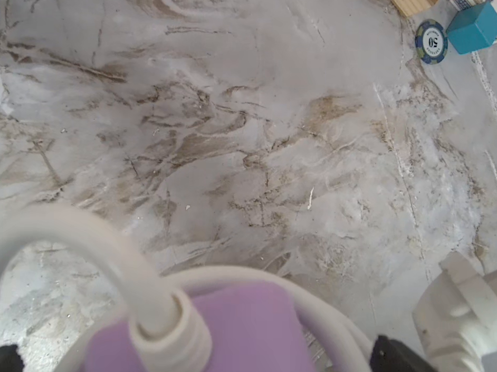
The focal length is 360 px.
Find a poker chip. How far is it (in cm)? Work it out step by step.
Position in the image: (432, 41)
Opposite edges: (431, 20), (431, 63)
Size in pixels = 63 - 20 = 43 px
Actual size ≈ 3.9 cm
Depth = focal length × actual size / size in pixels = 360 × 3.9 / 43 = 32.7 cm
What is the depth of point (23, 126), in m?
0.24
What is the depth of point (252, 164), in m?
0.29
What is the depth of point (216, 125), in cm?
27.9
